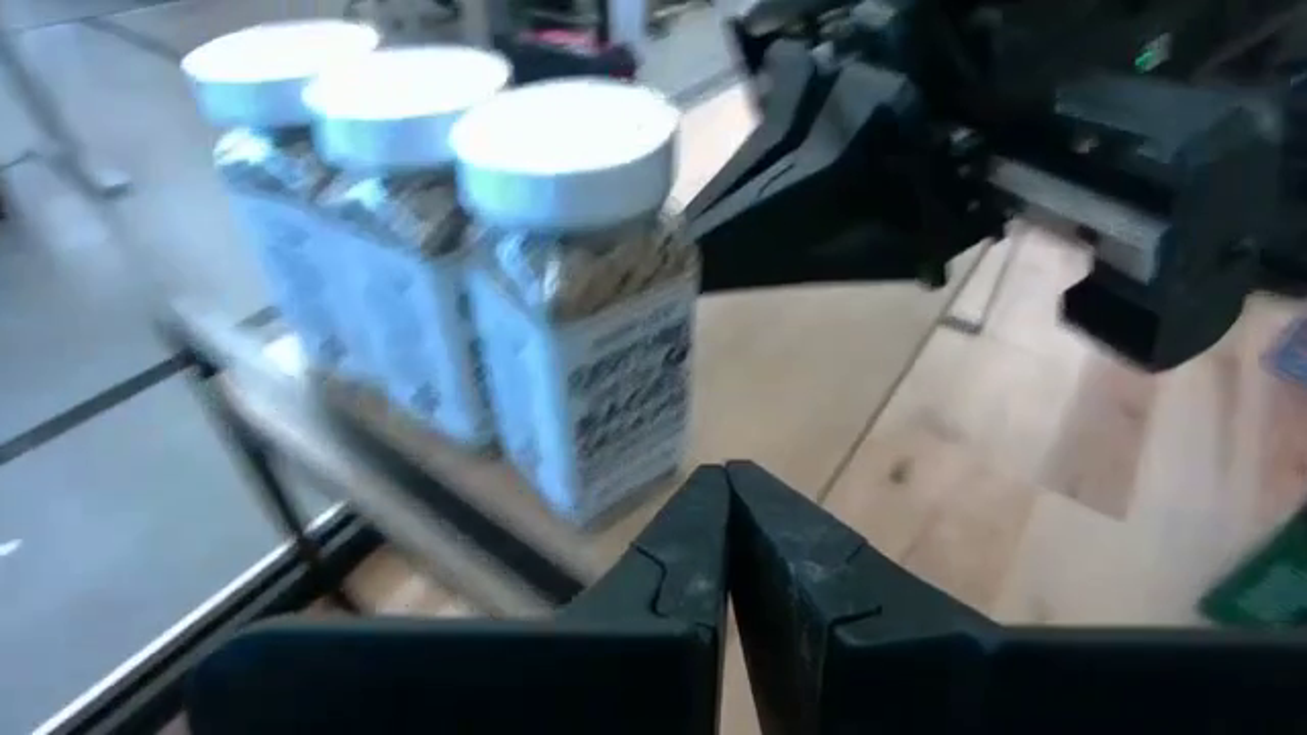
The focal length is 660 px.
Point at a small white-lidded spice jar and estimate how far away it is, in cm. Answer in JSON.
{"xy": [583, 278], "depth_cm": 13.3}
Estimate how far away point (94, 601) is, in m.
1.188
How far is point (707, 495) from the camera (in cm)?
8.8
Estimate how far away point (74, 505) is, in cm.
134.8
